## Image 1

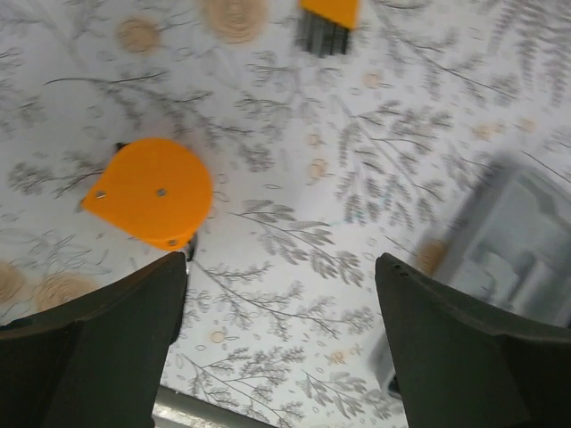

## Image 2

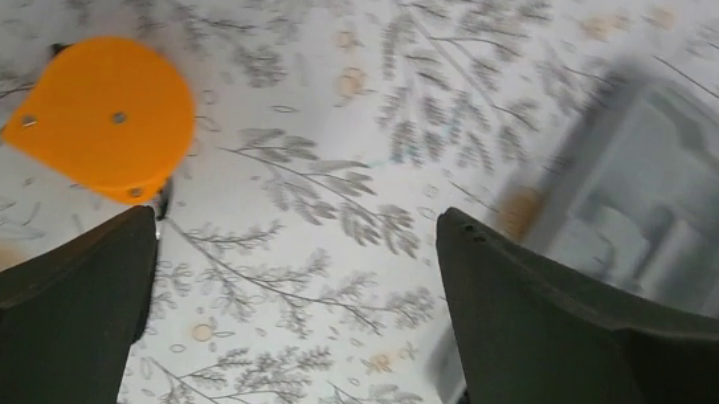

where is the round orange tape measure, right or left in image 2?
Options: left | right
left

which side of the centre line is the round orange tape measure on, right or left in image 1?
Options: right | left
left

